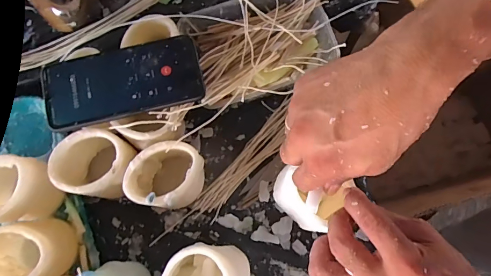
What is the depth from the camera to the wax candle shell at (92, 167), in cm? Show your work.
Opposite edges: (49, 156), (135, 155)
Physical size parallel to the image plane ≈ 9.4 cm
Size in pixels = √((135 − 49)² + (156 − 155)²) = 86 px
Focal length ≈ 360 px
Depth = focal length × physical size ÷ size in pixels = 360 × 9.4 ÷ 86 = 39.3 cm
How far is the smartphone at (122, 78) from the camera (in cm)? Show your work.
Opposite edges: (44, 101), (199, 65)
Physical size parallel to the image plane ≈ 16.3 cm
Size in pixels = √((199 − 44)² + (101 − 65)²) = 159 px
Depth = focal length × physical size ÷ size in pixels = 360 × 16.3 ÷ 159 = 36.9 cm
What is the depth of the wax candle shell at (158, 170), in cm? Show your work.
Opposite edges: (123, 175), (204, 175)
Physical size parallel to the image plane ≈ 8.9 cm
Size in pixels = 204 − 123 = 81 px
Depth = focal length × physical size ÷ size in pixels = 360 × 8.9 ÷ 81 = 39.6 cm
